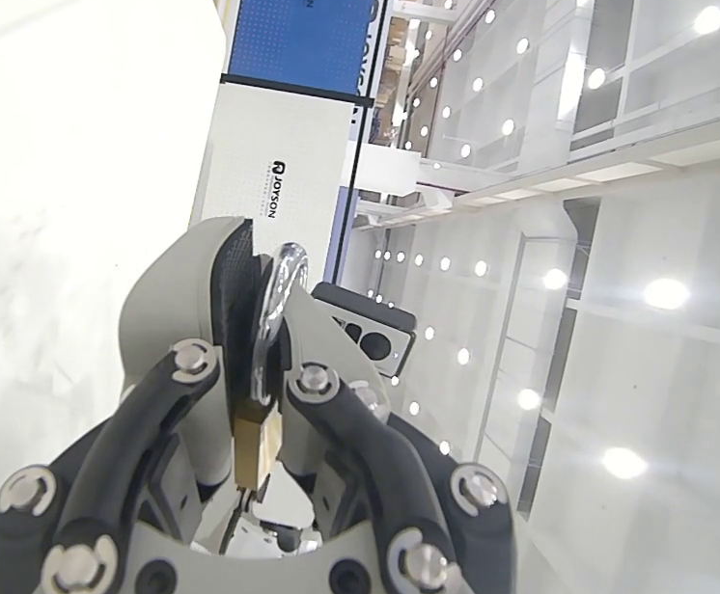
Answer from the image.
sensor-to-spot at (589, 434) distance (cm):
465.5
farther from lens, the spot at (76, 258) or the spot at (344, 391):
spot at (76, 258)
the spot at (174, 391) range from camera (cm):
8.2
